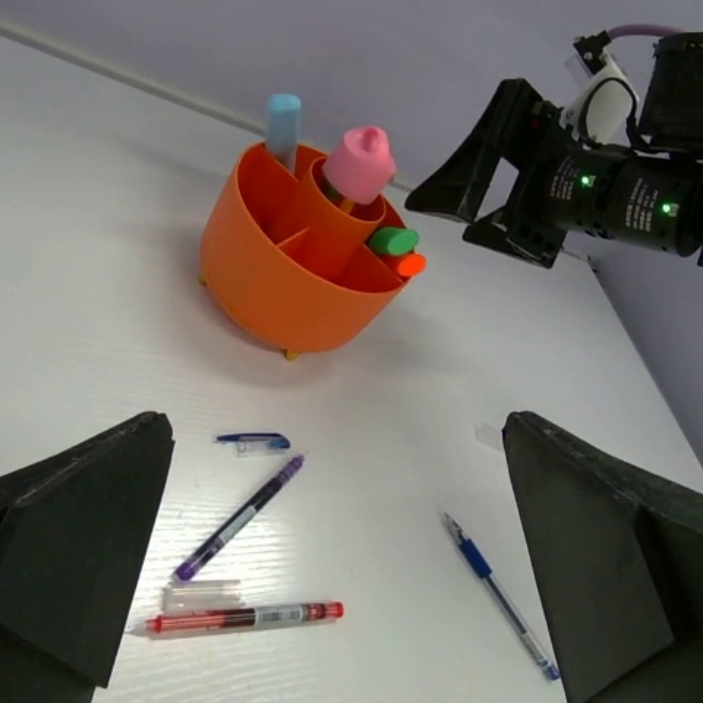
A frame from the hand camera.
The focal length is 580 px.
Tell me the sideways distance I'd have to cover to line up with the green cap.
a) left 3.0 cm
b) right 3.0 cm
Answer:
b
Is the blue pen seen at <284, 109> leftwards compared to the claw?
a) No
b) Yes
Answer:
b
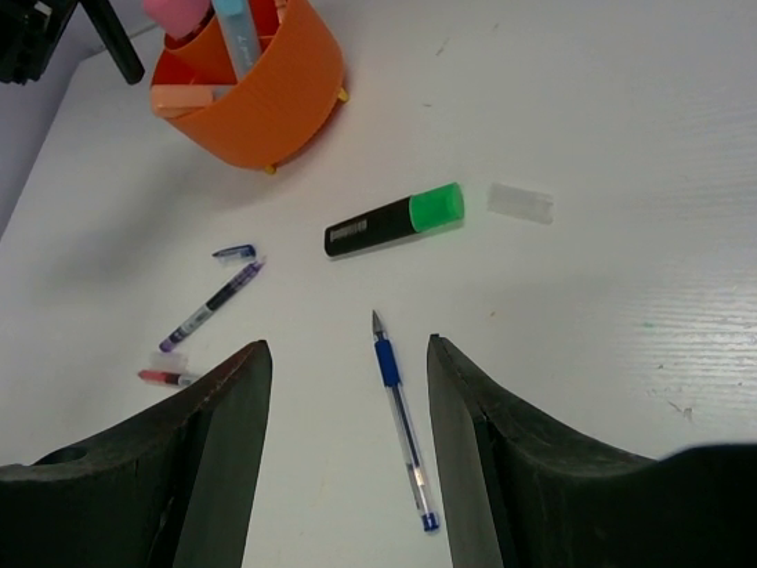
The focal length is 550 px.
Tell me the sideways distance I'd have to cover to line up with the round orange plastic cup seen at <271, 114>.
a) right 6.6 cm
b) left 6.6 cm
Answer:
b
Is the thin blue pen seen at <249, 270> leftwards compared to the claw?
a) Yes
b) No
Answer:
a
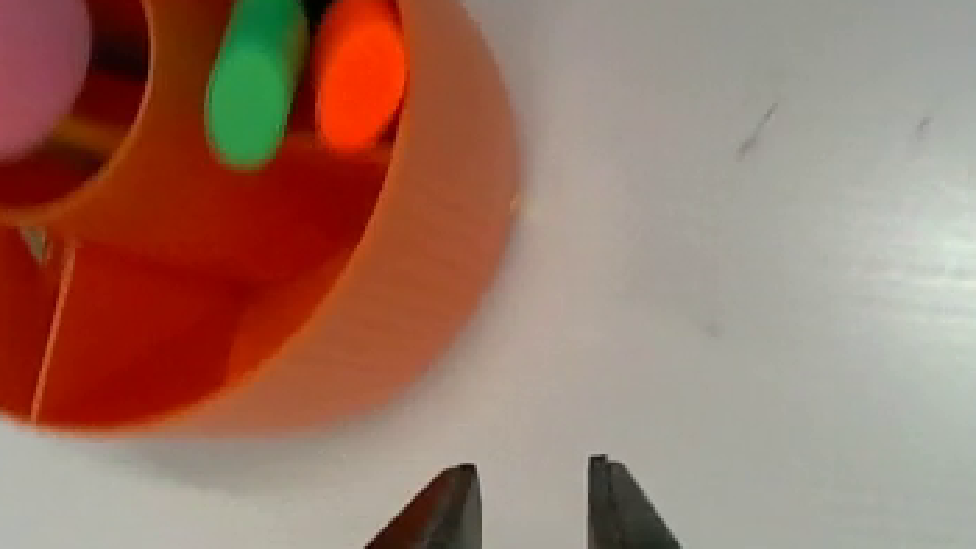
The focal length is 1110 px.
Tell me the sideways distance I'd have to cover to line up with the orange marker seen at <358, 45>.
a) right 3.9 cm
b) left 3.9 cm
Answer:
b
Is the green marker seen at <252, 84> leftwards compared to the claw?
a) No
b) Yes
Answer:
b
